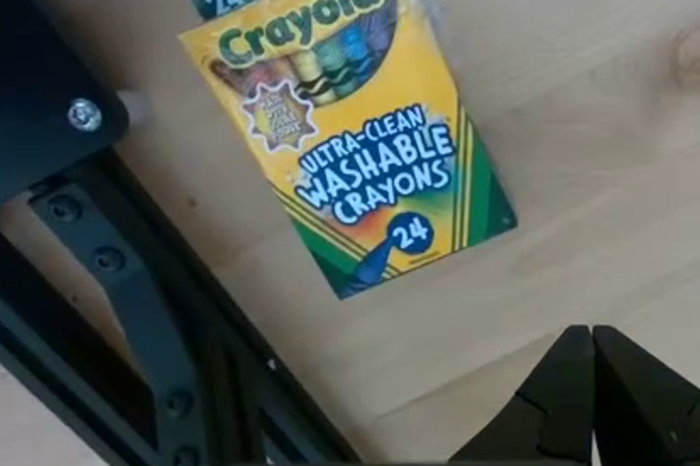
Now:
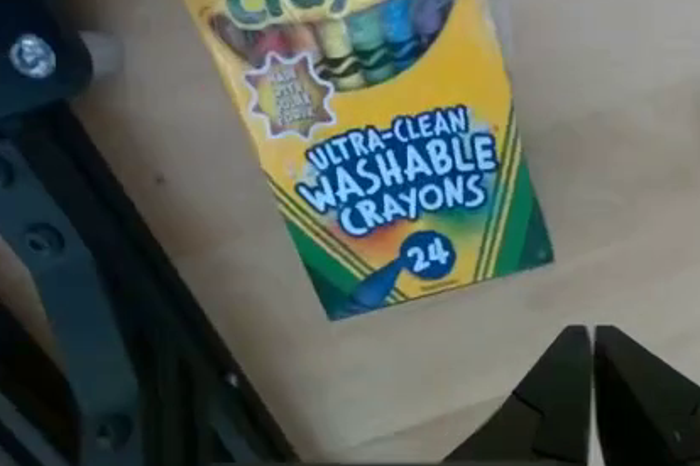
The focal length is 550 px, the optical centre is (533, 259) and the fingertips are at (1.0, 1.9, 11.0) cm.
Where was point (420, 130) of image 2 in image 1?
[386, 129]
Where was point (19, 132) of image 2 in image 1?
[80, 175]
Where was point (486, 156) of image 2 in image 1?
[443, 143]
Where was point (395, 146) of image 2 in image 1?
[368, 145]
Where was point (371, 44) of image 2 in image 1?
[336, 65]
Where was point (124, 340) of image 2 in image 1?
[182, 338]
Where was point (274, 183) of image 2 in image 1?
[278, 189]
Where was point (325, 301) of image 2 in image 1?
[333, 283]
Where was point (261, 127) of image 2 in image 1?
[260, 145]
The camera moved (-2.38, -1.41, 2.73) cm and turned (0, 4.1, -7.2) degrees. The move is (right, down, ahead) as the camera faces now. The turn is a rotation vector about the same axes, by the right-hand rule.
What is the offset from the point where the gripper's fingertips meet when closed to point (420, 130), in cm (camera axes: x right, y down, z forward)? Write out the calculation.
Match in image 1: (386, 129)
Lens distortion: small
Without the rotation = (386, 129) rotated by (0, -4.1, 7.2) degrees = (361, 106)
Shift in x = 361 − 420 = -59 px
Pixels from centre = 361 − 533 = -172 px
Depth = (focal length × move right − pixels from centre × move ahead) ÷ shift = (550 × (-2.38) − (-172) × 2.73) ÷ (-59) = (-1309 − (-469.56)) ÷ (-59) = -839.44 ÷ (-59) = 14.2 cm
Right of the camera = (x − centre x) × depth ÷ focal length = (420 − 533) × 14.2 ÷ 550 = -2.9 cm
Down from the camera = (y − centre y) × depth ÷ focal length = (130 − 259) × 14.2 ÷ 550 = -3.3 cm
From the fingertips = (right, down, depth) − fingertips = (-2.9, -3.3, 14.2) − (1.0, 1.9, 11.0) = (-3.9, -5.2, 3.2) cm
Between the fingers? no
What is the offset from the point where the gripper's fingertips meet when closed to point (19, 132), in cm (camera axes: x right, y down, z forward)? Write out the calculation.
Match in image 1: (80, 175)
Lens distortion: small
Without the rotation = (80, 175) rotated by (0, -4.1, 7.2) degrees = (25, 107)
Shift in y = 107 − 132 = -25 px
Pixels from centre = 107 − 259 = -152 px
Depth = (focal length × move down − pixels from centre × move ahead) ÷ shift = (550 × (-1.41) − (-152) × 2.73) ÷ (-25) = (-775.5 − (-414.96)) ÷ (-25) = -360.54 ÷ (-25) = 14.4 cm
Right of the camera ≈ -13.7 cm
Down from the camera ≈ -3.4 cm
From the fingertips = (right, down, depth) − fingertips = (-13.7, -3.4, 14.4) − (1.0, 1.9, 11.0) = (-14.7, -5.3, 3.4) cm
Between the fingers? no
